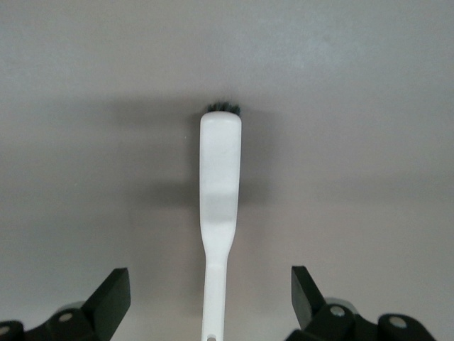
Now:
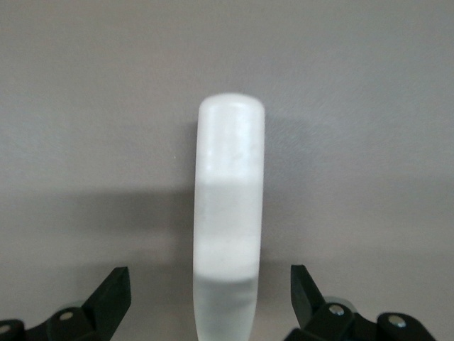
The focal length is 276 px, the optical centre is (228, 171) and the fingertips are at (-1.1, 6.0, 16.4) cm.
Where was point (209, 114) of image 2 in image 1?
[207, 128]
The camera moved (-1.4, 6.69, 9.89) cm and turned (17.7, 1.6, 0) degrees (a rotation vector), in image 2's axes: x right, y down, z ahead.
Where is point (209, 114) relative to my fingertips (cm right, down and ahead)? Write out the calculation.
Same point in image 1: (207, 128)
Lens distortion: small
Corrected for the turn = (207, 128) rotated by (-17.7, -1.6, 0) degrees = (199, 214)
Shift in y = 214 - 114 = 100 px
Pixels from centre = 214 - 171 = 43 px
Depth = (focal length × move down - pixels from centre × move ahead) / shift = (276 × 6.69 - 43 × 9.89) / 100 = (1846.44 - 425.27) / 100 = 1421.17 / 100 = 14.2 cm
Right of the camera = (x - centre x) × depth / focal length = (209 - 228) × 14.2 / 276 = -1.0 cm
Down from the camera = (y - centre y) × depth / focal length = (114 - 171) × 14.2 / 276 = -2.9 cm
From the fingertips = (right, down, depth) - fingertips = (-1.0, -2.9, 14.2) - (-1.1, 6.0, 16.4) = (0.1, -8.9, -2.2) cm
If I closed now, would that point be between the fingertips? no
